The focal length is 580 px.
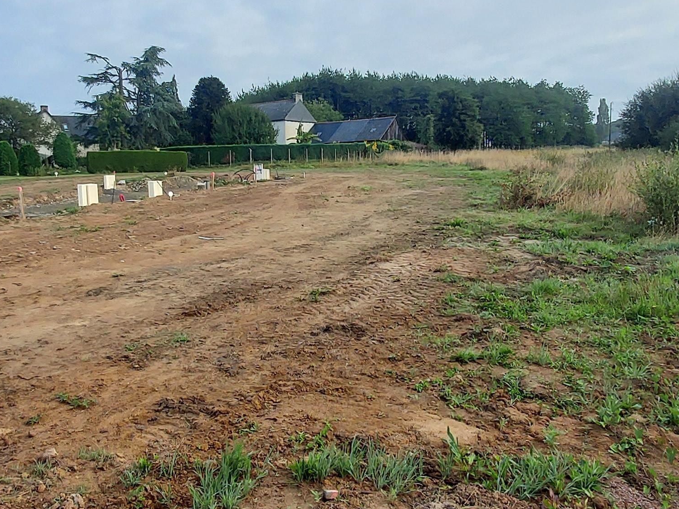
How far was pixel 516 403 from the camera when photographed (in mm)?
3682

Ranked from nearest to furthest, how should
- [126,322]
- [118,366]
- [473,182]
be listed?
[118,366] → [126,322] → [473,182]

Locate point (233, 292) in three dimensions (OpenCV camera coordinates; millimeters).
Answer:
(-1216, 415, 6488)

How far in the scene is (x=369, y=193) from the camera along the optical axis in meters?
18.7

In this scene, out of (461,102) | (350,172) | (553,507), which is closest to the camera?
(553,507)

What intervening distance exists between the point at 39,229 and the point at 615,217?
10905 mm

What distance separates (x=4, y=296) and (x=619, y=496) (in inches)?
246

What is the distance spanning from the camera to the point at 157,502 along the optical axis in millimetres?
2622

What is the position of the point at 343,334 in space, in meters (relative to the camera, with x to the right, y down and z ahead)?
(0.00, 0.66, 5.03)

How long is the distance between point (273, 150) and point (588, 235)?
122ft

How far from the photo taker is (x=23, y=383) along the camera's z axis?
399 centimetres

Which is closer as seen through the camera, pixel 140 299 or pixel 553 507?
pixel 553 507

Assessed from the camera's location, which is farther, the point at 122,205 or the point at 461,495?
the point at 122,205

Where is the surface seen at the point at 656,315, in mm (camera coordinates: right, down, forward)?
(2628, 487, 5292)

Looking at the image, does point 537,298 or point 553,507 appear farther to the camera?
point 537,298

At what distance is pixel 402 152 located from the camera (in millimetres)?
49126

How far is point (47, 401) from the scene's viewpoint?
3.69m

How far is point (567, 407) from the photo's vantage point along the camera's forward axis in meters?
3.62

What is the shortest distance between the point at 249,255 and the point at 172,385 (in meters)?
4.82

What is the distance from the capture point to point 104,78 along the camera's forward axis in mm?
45813

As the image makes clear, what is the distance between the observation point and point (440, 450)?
3.09 meters

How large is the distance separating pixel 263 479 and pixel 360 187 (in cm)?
1866

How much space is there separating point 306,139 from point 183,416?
57719mm
